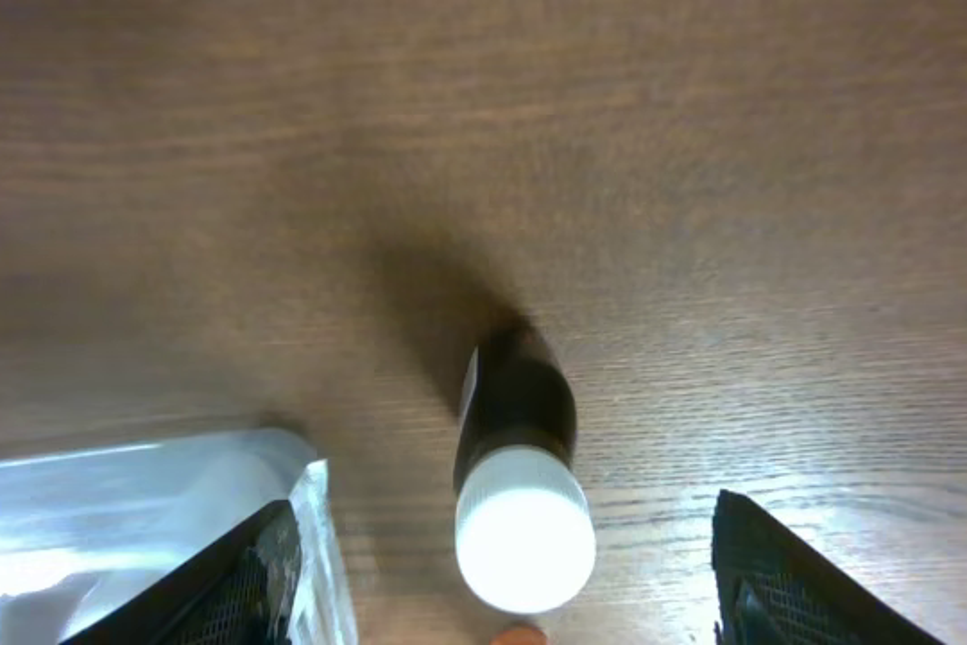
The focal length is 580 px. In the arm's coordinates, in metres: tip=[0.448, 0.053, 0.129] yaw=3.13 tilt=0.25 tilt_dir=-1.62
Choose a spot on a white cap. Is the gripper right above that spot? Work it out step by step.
White cap: pixel (527, 538)
Going straight down, the gripper lands at: (481, 402)
Offset right in the picture ≈ 0.009 m
Offset up in the picture ≈ -0.015 m
Picture right, in the arm's axes = (cos(yaw), sin(yaw)) = (cos(3.13), sin(3.13)) = (-1.000, 0.012)
Picture up, in the arm's axes = (-sin(yaw), cos(yaw)) = (-0.012, -1.000)
Move = offset right × picture right + offset up × picture up = 0.009 × (-1.000, 0.012) + (-0.015) × (-0.012, -1.000) = (-0.009, 0.015) m
New position = tip + move = (0.448, 0.053) + (-0.009, 0.015) = (0.439, 0.068) m
Distance to move = √((-0.009)² + 0.015²) = 0.017 m
Lined up (within 0.02 m)? 0.017 < 0.02, so yes
